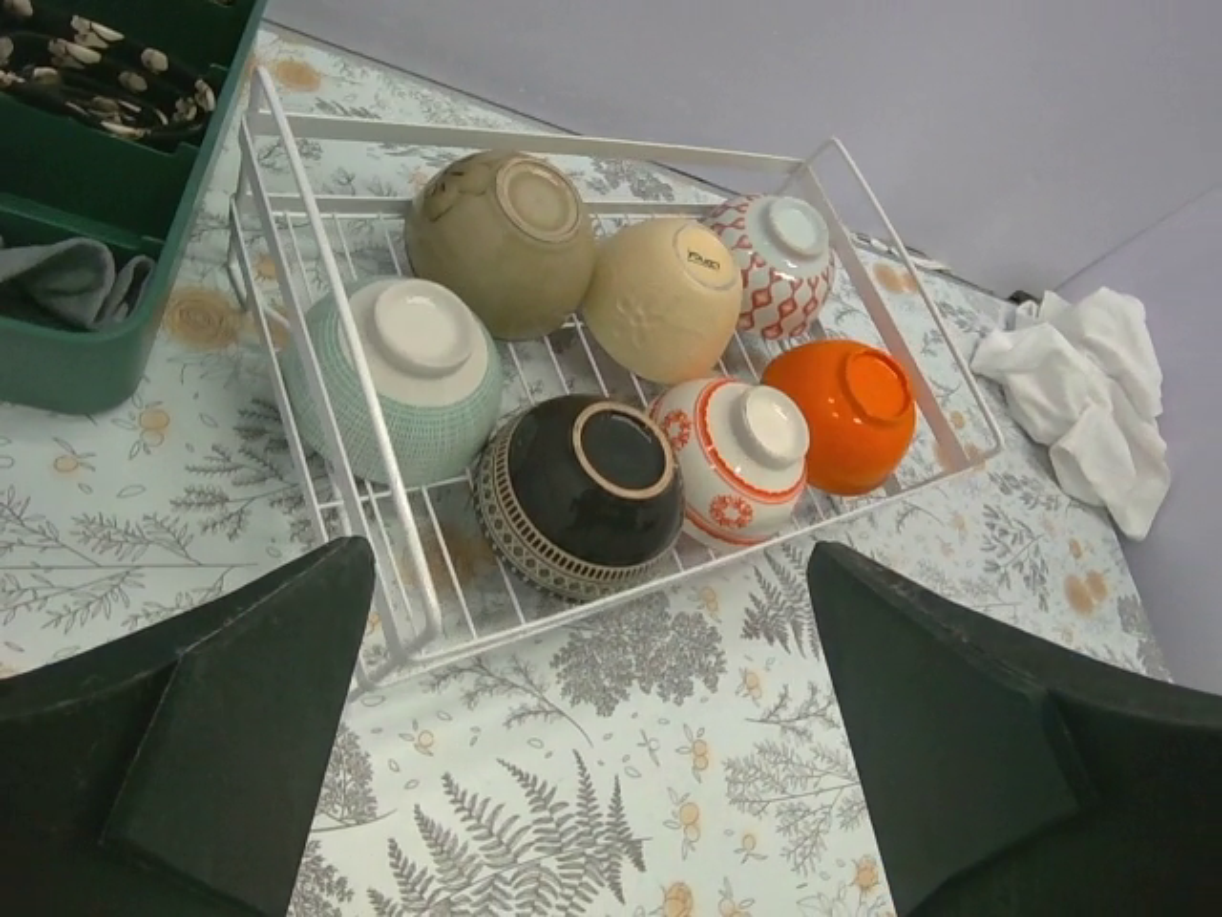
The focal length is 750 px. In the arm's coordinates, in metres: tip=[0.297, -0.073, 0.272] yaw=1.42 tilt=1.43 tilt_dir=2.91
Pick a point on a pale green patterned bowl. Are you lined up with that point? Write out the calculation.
Pale green patterned bowl: pixel (434, 362)
Going straight down, the gripper lands at: (320, 752)
Offset right in the picture ~ 0.001 m
Offset up in the picture ~ 0.150 m
Picture right, in the arm's axes = (cos(yaw), sin(yaw)) = (cos(1.42), sin(1.42)) = (0.150, 0.989)
Picture up, in the arm's axes = (-sin(yaw), cos(yaw)) = (-0.989, 0.150)
Move = offset right * picture right + offset up * picture up = 0.001 * (0.150, 0.989) + 0.150 * (-0.989, 0.150) = (-0.148, 0.023) m
Target = tip + move = (0.297, -0.073) + (-0.148, 0.023) = (0.149, -0.050) m
Distance to move = sqrt((-0.148)**2 + 0.023**2) = 0.150 m
Lined up (within 0.02 m)? 0.150 >= 0.02, so no
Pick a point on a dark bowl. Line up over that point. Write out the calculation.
Dark bowl: pixel (579, 488)
Going straight down, the gripper lands at: (320, 752)
Offset right in the picture ~ 0.073 m
Offset up in the picture ~ 0.104 m
Picture right, in the arm's axes = (cos(yaw), sin(yaw)) = (cos(1.42), sin(1.42)) = (0.150, 0.989)
Picture up, in the arm's axes = (-sin(yaw), cos(yaw)) = (-0.989, 0.150)
Move = offset right * picture right + offset up * picture up = 0.073 * (0.150, 0.989) + 0.104 * (-0.989, 0.150) = (-0.092, 0.088) m
Target = tip + move = (0.297, -0.073) + (-0.092, 0.088) = (0.205, 0.015) m
Distance to move = sqrt((-0.092)**2 + 0.088**2) = 0.127 m
Lined up before moving (within 0.02 m)? 0.127 >= 0.02, so no
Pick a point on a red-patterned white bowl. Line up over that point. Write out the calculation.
Red-patterned white bowl: pixel (736, 434)
Going straight down, the gripper lands at: (320, 752)
Offset right in the picture ~ 0.174 m
Offset up in the picture ~ 0.168 m
Picture right, in the arm's axes = (cos(yaw), sin(yaw)) = (cos(1.42), sin(1.42)) = (0.150, 0.989)
Picture up, in the arm's axes = (-sin(yaw), cos(yaw)) = (-0.989, 0.150)
Move = offset right * picture right + offset up * picture up = 0.174 * (0.150, 0.989) + 0.168 * (-0.989, 0.150) = (-0.140, 0.197) m
Target = tip + move = (0.297, -0.073) + (-0.140, 0.197) = (0.157, 0.124) m
Distance to move = sqrt((-0.140)**2 + 0.197**2) = 0.242 m
Lined up before moving (within 0.02 m)? 0.242 >= 0.02, so no
